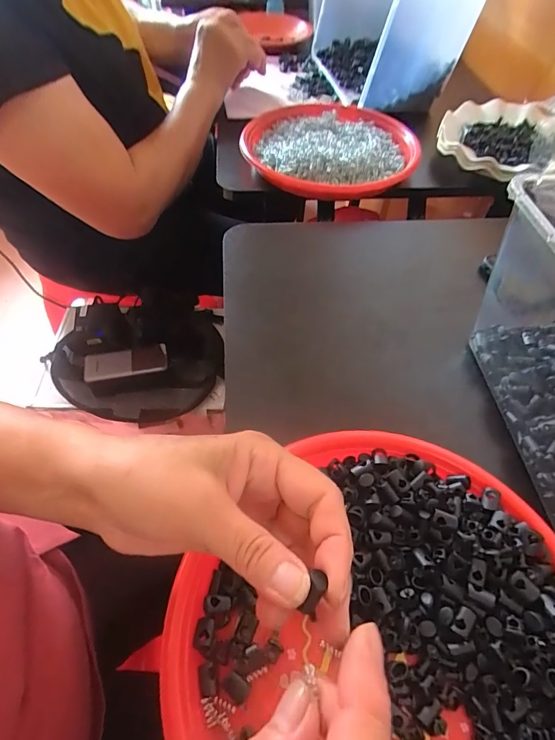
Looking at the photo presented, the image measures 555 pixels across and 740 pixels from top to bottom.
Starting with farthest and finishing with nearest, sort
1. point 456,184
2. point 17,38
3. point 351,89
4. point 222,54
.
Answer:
point 351,89 > point 222,54 > point 456,184 > point 17,38

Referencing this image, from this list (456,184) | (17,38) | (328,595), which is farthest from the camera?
(456,184)

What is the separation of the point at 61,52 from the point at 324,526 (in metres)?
0.621

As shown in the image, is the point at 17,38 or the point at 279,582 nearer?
the point at 279,582

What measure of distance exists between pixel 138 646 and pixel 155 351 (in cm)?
40.0

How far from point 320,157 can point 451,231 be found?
0.187 meters

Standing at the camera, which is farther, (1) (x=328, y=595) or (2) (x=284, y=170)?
(2) (x=284, y=170)

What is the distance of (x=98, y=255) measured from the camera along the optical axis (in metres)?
0.723

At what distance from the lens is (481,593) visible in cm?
23.8

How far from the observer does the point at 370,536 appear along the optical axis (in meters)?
0.258

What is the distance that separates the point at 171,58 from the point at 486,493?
29.90 inches

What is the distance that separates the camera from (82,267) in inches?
29.05

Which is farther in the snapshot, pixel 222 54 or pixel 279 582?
pixel 222 54

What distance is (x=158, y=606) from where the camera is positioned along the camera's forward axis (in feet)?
1.558

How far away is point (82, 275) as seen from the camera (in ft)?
2.465

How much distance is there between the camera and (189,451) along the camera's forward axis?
0.619 ft

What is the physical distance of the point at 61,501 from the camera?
20.7cm

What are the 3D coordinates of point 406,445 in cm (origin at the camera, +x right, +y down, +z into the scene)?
(9.1, 5.3, 29.6)

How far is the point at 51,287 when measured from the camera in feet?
3.043

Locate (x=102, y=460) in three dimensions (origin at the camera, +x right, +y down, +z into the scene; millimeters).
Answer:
(-81, 42, 193)

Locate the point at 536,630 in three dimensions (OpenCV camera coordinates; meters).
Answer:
(0.141, 0.142, 0.228)

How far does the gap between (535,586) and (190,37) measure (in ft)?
2.590

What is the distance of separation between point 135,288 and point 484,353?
0.604m
